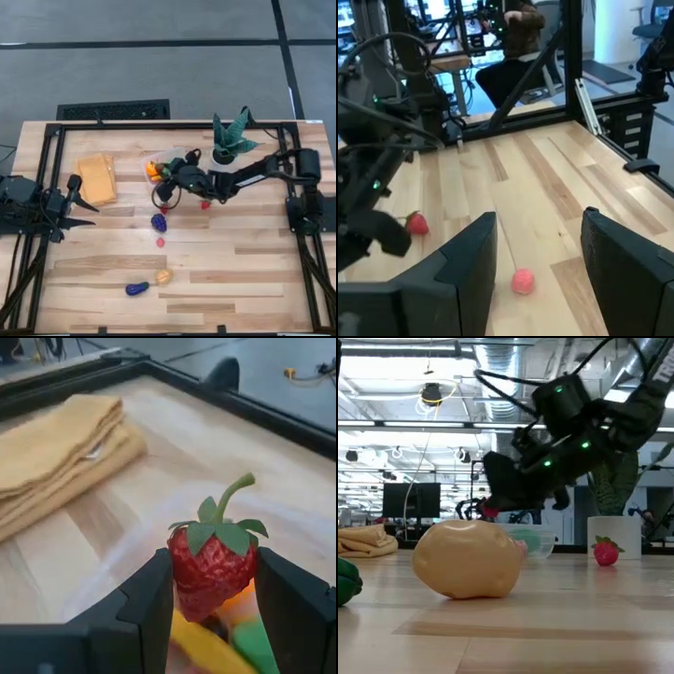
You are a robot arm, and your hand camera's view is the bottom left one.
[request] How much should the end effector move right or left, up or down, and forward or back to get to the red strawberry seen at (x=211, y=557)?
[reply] left: 0 centimeters; up: 1 centimeter; back: 1 centimeter
